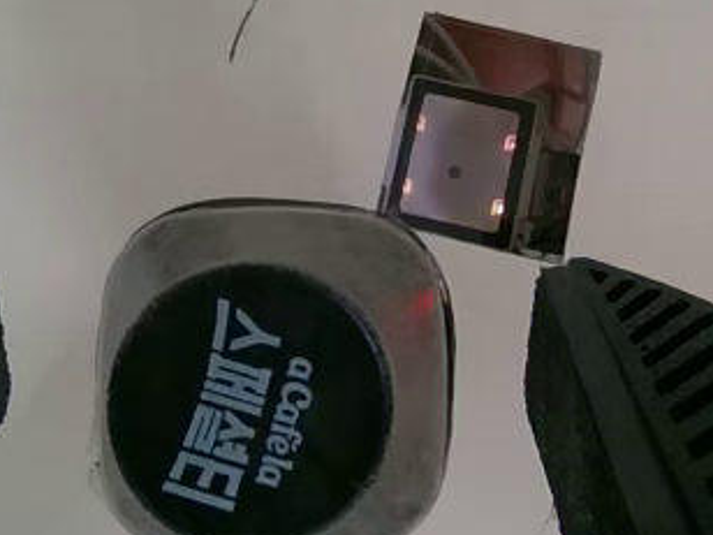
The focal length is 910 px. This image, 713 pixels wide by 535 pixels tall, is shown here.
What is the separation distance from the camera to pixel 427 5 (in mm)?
287

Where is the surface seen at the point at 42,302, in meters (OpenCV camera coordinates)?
(-0.098, 0.011, 0.281)

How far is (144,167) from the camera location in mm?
282

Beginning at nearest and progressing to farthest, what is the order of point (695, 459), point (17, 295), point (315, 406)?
point (695, 459) → point (315, 406) → point (17, 295)

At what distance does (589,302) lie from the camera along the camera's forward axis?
0.11m

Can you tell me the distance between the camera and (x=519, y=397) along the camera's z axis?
0.937 feet

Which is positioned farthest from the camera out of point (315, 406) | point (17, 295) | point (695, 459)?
point (17, 295)

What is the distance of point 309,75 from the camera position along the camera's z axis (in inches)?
11.22

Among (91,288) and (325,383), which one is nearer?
(325,383)

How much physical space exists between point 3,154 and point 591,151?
0.613ft

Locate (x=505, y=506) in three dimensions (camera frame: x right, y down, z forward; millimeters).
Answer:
(46, 73, 285)

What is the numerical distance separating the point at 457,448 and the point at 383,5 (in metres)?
0.14

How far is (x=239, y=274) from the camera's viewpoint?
4.76 inches

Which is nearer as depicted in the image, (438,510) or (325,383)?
(325,383)

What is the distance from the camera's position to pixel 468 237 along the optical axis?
28.6 centimetres

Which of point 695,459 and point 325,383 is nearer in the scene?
point 695,459

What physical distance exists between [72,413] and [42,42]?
0.386ft

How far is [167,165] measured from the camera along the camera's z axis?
28.3 centimetres

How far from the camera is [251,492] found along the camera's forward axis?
0.12m

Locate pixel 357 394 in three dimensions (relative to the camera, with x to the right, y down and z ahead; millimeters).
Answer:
(0, 17, 121)

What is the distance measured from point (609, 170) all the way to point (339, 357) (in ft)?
0.63
